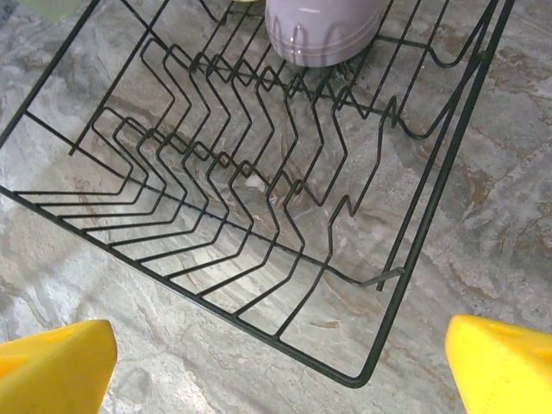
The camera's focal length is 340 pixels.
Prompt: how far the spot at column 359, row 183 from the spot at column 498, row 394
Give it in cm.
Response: 24.8 centimetres.

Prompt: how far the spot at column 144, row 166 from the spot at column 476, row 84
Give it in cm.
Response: 32.5 centimetres.

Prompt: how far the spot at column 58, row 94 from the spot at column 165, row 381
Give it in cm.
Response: 39.8 centimetres.

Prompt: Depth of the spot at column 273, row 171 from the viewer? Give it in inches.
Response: 13.3 inches.

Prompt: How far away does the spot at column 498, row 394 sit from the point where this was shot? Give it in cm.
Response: 7.4 centimetres.

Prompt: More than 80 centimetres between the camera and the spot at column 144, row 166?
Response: No.

